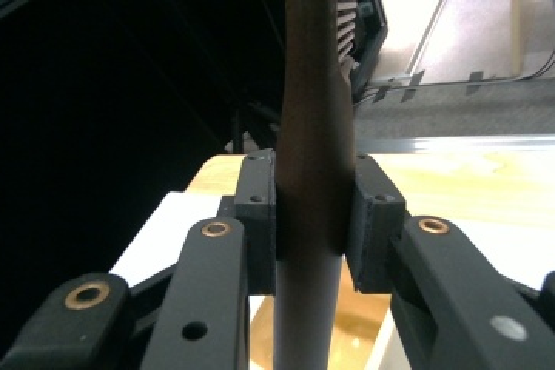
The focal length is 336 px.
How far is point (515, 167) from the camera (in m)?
0.32
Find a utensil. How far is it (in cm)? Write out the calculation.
Position in the image: (313, 116)
Edge pixels: (276, 184), (353, 185)
Span in the image = sqrt((353 - 276)**2 + (185 - 184)**2) = 77 px
Real span ~ 2.0 cm
Distance = focal length * real span / span in the image = 336 * 2.0 / 77 = 8.7 cm
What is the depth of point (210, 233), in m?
0.07
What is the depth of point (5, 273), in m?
0.94
